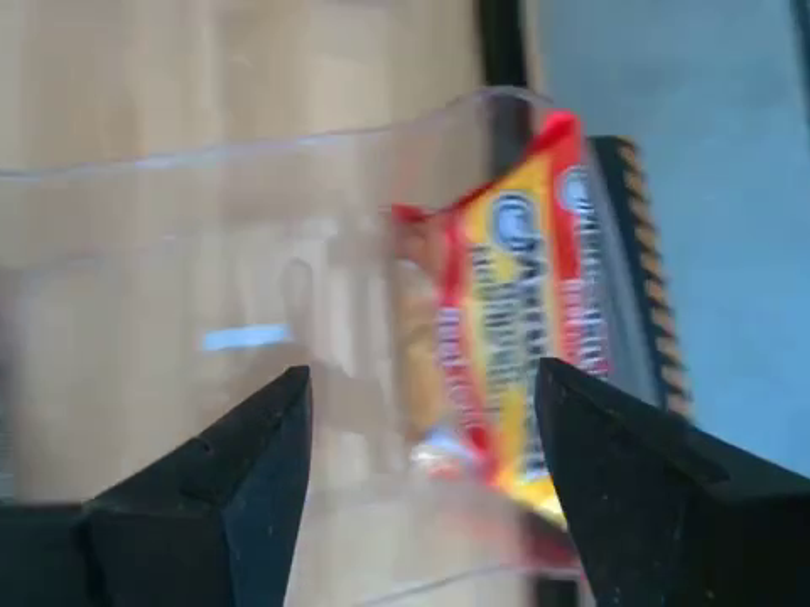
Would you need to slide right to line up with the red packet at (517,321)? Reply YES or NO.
YES
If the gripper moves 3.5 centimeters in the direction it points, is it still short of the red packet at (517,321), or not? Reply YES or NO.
YES
